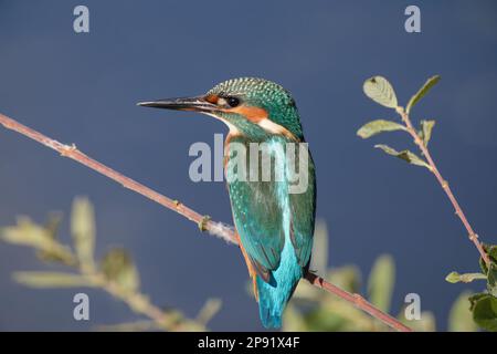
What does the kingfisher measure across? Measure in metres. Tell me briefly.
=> The kingfisher has a width of 0.044 metres.
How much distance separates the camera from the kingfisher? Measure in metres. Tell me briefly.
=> The kingfisher has a depth from the camera of 0.435 metres.
